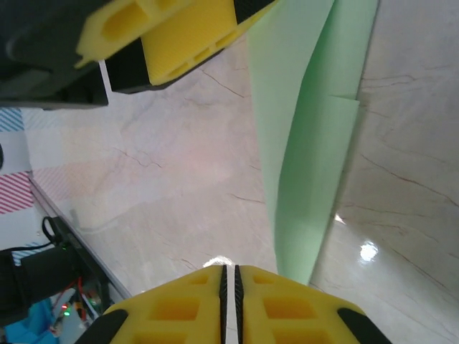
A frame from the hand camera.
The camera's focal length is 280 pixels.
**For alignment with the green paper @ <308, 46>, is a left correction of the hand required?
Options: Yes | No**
No

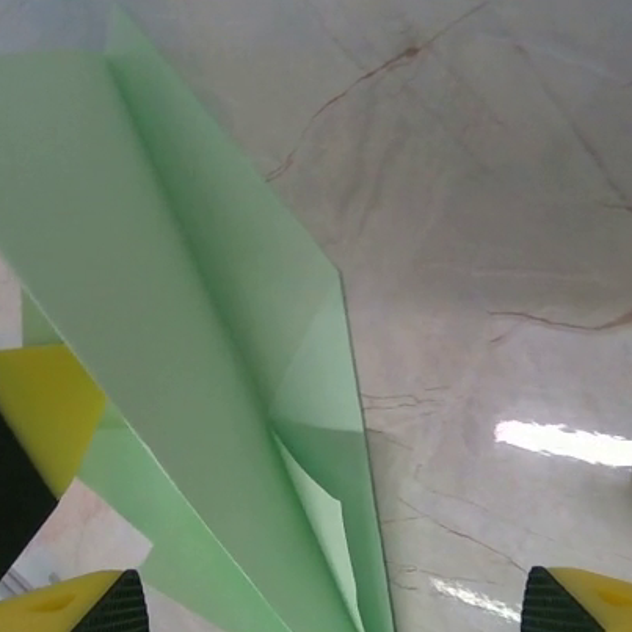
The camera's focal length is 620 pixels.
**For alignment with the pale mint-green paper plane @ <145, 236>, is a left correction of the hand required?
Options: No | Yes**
Yes

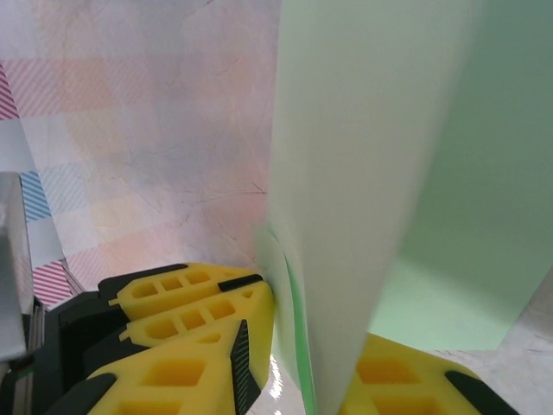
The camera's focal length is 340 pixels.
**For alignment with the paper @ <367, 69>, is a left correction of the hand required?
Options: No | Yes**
No

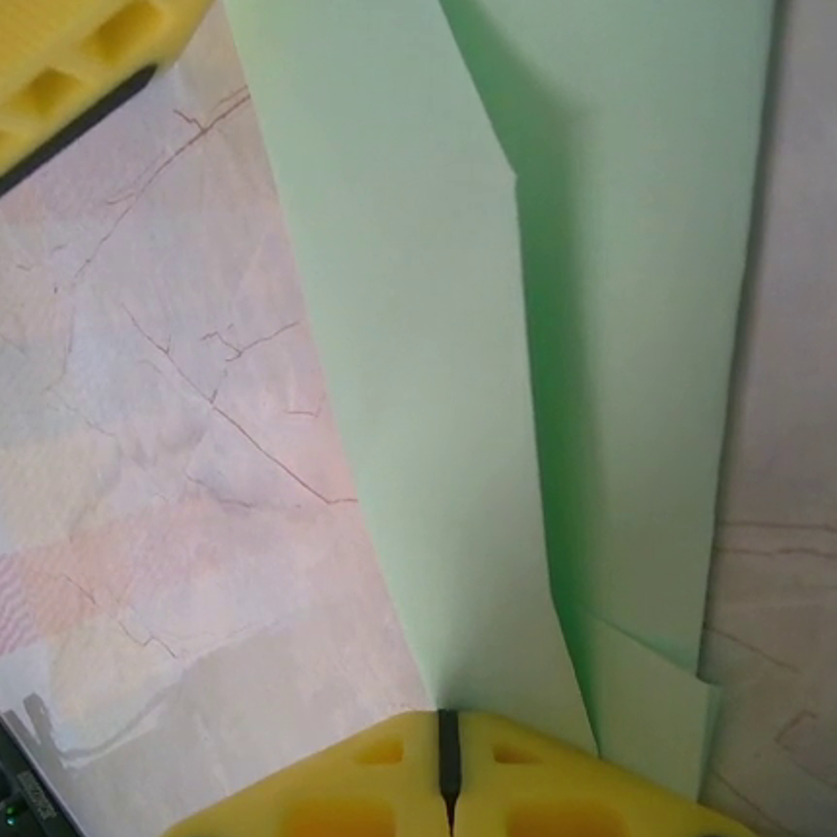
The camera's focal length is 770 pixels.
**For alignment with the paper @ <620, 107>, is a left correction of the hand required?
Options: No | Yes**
No

